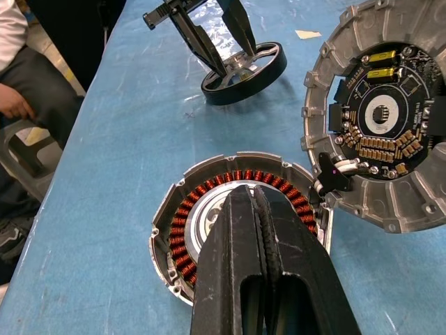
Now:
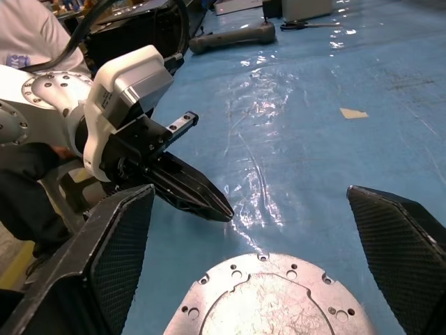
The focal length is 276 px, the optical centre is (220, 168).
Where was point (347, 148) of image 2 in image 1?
[302, 63]
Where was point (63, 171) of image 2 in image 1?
[10, 133]
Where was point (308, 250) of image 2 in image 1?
[268, 149]
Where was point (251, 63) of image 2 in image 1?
out of view
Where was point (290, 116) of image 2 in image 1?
hidden
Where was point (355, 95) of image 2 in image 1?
[309, 17]
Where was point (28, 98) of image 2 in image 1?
out of view
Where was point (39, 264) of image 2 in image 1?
[1, 230]
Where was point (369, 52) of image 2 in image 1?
out of view
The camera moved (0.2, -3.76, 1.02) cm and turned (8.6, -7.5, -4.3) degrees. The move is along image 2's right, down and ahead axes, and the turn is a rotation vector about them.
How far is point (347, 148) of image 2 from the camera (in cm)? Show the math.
Match in image 1: (302, 63)
Lens distortion: small
With the camera's turn undone = (302, 63) rotated by (-8.6, 7.5, 4.3) degrees = (345, 112)
Disparity in y = 112 - 148 = -36 px
Pixels from centre = 112 - 168 = -56 px
Depth = (focal length * move down - pixels from centre * move ahead) / disparity = (276 * (-3.76) - (-56) * 1.02) / (-36) = (-1037.76 - (-57.12)) / (-36) = -980.64 / (-36) = 27.2 cm
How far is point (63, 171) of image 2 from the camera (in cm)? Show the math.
Match in image 1: (10, 133)
Lens distortion: small
With the camera's turn undone = (10, 133) rotated by (-8.6, 7.5, 4.3) degrees = (65, 163)
Disparity in y = 163 - 171 = -8 px, too small to triangulate
Depth by eye: about 99.9 cm
